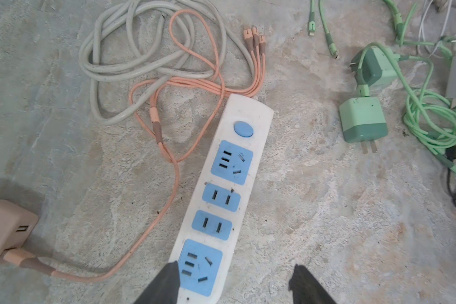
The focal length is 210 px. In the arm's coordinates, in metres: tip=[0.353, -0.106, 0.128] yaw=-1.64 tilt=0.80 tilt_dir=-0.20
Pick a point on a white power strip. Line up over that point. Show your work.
White power strip: at (206, 239)
Spot straight below the gripper: (218, 252)
Error right in the image ≈ -0.010 m
Error up in the image ≈ 0.009 m
Image right, in the arm's axes = (cos(yaw), sin(yaw)) = (cos(-1.64), sin(-1.64)) = (-0.069, -0.998)
Image up, in the arm's axes = (-sin(yaw), cos(yaw)) = (0.998, -0.069)
Move = error right · image right + error up · image up = -0.010 · (-0.069, -0.998) + 0.009 · (0.998, -0.069) = (0.010, 0.009) m
Target = tip + move = (0.353, -0.106) + (0.010, 0.009) = (0.363, -0.097) m
Distance to move = √(0.010² + 0.009²) = 0.013 m
Lined up before the move (within 0.02 m)? 0.013 < 0.02, so yes
